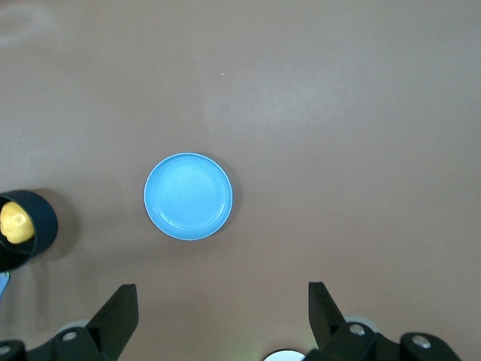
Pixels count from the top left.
<question>Looking at the picture, what's the actual width of the plate at [188, 192]? Report lengths in cm. Just the number.</question>
<answer>19.6</answer>
<question>Work out how far the plate at [188, 192] is from the camera's viewpoint. Report lengths in cm. Just the number.</question>
<answer>65.6</answer>
